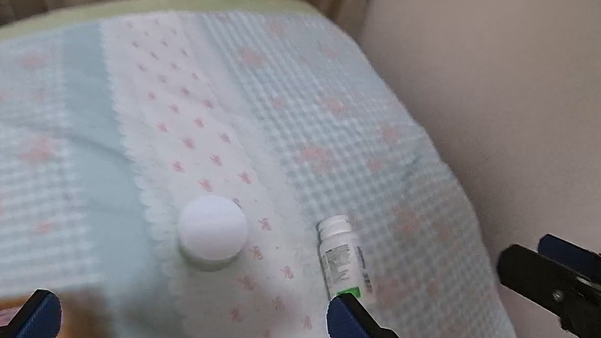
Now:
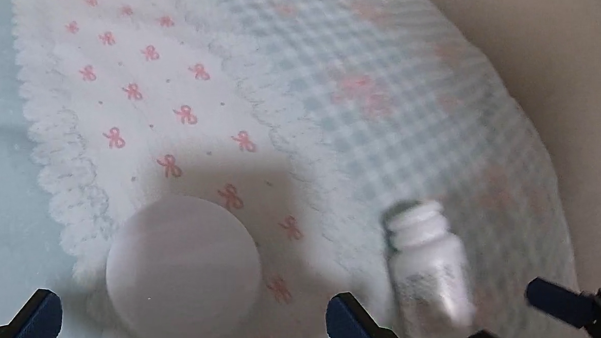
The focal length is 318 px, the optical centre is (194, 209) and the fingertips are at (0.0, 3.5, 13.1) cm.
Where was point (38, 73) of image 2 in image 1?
[130, 120]
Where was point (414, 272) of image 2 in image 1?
[329, 249]
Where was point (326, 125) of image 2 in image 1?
[290, 174]
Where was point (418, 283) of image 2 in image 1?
[330, 254]
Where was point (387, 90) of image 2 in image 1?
[332, 157]
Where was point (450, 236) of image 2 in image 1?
[351, 232]
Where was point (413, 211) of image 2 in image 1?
[331, 218]
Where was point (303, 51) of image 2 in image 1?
[284, 131]
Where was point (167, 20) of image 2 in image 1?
[208, 103]
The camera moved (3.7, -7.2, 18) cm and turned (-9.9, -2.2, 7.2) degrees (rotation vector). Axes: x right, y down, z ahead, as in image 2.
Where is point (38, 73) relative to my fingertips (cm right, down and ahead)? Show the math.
In image 1: (130, 120)
Lens distortion: too large to triangulate
Estimated depth ≈ 22.5 cm
Right of the camera ≈ -12.9 cm
Down from the camera ≈ -11.3 cm
From the fingertips = (right, down, depth) - fingertips = (-12.9, -11.3, 22.5) - (0.0, 3.5, 13.1) = (-12.9, -14.8, 9.4) cm
Between the fingers? no
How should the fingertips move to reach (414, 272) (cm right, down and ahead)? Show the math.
In image 1: (329, 249)
Lens distortion: too large to triangulate
Estimated depth ≈ 16.9 cm
Right of the camera ≈ 14.5 cm
Down from the camera ≈ 4.2 cm
From the fingertips = (right, down, depth) - fingertips = (14.5, 4.2, 16.9) - (0.0, 3.5, 13.1) = (14.5, 0.7, 3.8) cm
Between the fingers? no
